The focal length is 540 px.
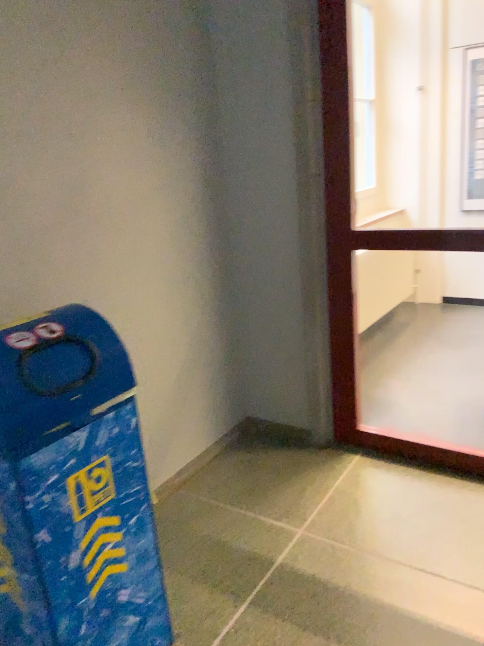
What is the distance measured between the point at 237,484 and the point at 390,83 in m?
3.73

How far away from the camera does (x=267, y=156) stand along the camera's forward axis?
2467mm

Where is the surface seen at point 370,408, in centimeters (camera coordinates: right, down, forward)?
(73, 52, 303)

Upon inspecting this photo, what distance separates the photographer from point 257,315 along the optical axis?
2756mm

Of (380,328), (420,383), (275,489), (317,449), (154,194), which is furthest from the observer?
(380,328)

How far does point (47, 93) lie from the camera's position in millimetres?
1790

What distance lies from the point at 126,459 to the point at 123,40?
1.56 metres

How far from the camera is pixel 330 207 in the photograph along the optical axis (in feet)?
7.84

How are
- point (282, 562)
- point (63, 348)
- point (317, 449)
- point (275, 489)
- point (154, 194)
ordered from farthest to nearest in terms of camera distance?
1. point (317, 449)
2. point (275, 489)
3. point (154, 194)
4. point (282, 562)
5. point (63, 348)

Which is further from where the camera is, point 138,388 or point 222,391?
point 222,391

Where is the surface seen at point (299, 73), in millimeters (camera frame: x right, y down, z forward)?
(251, -1031, 2285)

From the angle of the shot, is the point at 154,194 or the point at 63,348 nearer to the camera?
the point at 63,348

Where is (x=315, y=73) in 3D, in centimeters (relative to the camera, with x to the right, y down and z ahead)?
(31, -101, 225)

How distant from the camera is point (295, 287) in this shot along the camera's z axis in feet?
8.54

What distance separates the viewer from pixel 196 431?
2.68m

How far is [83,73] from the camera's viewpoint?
1901mm

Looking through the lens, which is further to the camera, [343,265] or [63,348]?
[343,265]

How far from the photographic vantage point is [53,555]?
129 cm

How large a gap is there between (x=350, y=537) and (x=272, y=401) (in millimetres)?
910

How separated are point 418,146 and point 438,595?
12.6 feet

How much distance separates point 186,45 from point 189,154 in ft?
1.53

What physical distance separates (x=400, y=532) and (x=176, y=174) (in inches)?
69.2

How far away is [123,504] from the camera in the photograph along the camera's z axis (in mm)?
1471
